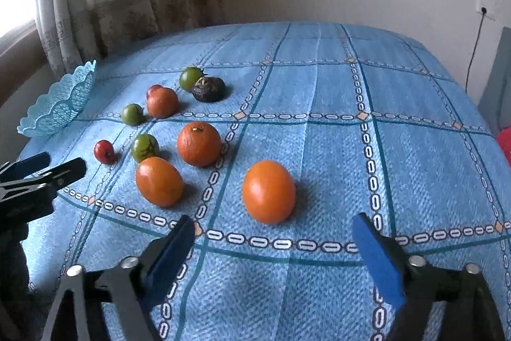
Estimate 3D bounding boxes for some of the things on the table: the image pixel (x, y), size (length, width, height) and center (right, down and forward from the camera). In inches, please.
orange oval fruit: [268, 190], [1.4, 1.3, 1.1], [0.4, 0.7, 5.6] in
orange oval fruit: [159, 183], [1.3, 1.2, 1.3], [-2.8, 0.5, 6.3] in

